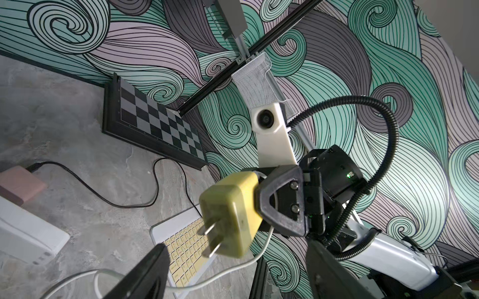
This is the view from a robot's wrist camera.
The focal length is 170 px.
Please report the left/right offset of the yellow keyboard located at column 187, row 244 from the gripper. My estimate is 12.3 cm to the left.
After going 40 cm forward, am I still short of the yellow keyboard? Write 1 for yes and 0 for no. 0
